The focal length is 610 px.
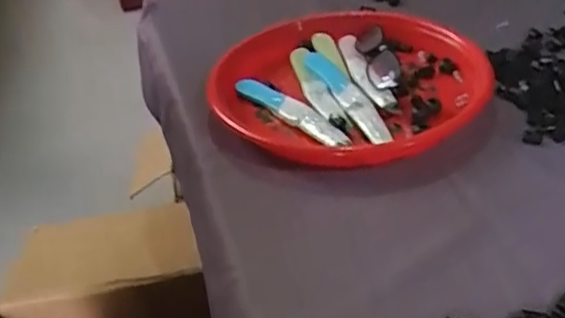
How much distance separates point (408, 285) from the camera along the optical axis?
1.279ft

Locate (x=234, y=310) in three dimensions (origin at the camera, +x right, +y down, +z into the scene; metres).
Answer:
(-0.032, 0.101, 0.409)

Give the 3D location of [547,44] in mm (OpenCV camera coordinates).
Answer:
(279, -121, 635)

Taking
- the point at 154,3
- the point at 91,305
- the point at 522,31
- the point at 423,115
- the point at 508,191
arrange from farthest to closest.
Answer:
the point at 154,3 → the point at 91,305 → the point at 522,31 → the point at 423,115 → the point at 508,191

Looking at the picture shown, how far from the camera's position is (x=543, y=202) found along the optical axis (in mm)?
437

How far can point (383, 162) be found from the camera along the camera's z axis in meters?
0.48

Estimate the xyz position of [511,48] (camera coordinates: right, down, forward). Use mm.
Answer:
(237, -114, 625)

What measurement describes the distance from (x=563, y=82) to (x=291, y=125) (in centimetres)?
24.7

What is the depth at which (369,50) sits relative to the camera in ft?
1.99

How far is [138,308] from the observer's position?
2.429 feet

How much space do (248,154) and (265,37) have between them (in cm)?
18.4

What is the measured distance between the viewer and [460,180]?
0.46m

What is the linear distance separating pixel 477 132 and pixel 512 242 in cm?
12.4

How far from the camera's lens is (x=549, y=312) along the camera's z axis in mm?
363

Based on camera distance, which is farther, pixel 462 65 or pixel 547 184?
pixel 462 65

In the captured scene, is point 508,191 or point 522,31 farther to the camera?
point 522,31

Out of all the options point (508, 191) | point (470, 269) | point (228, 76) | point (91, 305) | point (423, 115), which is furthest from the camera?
point (91, 305)

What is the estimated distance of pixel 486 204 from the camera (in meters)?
0.44

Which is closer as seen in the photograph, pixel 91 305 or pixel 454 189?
pixel 454 189

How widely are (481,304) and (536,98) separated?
0.806ft

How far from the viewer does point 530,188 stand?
0.45m

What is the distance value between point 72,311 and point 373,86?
451mm

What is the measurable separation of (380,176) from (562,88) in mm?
195
